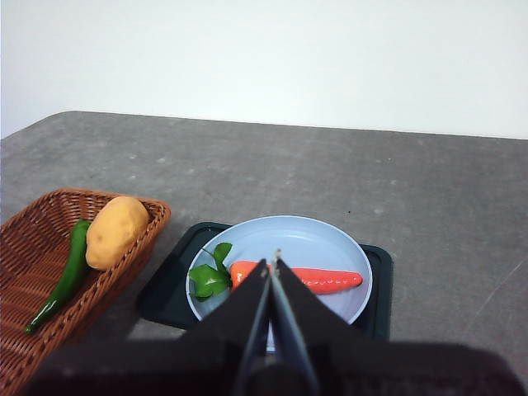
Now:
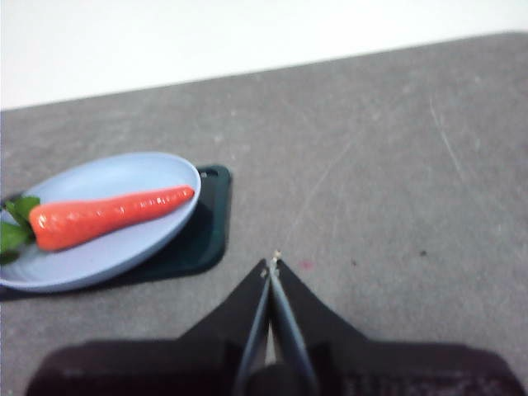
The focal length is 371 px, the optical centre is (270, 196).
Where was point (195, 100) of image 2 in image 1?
[355, 155]
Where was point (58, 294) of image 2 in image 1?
hidden
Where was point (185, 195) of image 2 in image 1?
[354, 281]
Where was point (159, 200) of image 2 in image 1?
[333, 281]
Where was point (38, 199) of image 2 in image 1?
[230, 245]
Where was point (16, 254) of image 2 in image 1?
[212, 294]
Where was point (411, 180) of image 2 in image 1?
out of view
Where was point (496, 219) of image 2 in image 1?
out of view
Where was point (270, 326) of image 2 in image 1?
on the gripper
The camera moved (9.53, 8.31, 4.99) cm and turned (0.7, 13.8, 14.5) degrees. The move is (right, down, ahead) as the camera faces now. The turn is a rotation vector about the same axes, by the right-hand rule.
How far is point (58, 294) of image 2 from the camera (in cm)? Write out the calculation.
Match in image 1: hidden, so can't triangulate
Depth by eye ≈ 30.6 cm
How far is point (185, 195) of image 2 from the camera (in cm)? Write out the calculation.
Match in image 1: (354, 281)
Lens distortion: small
Corrected for the turn = (354, 281) rotated by (-0.7, -13.8, -14.5) degrees = (283, 271)
Parallax in x = 283 − 185 = 98 px
Pixels from centre = 283 − 270 = 13 px
Depth = (focal length × move right − pixels from centre × move ahead) / parallax = (371 × 9.53 − 13 × 4.99) / 98 = (3535.63 − 64.87) / 98 = 3470.76 / 98 = 35.4 cm
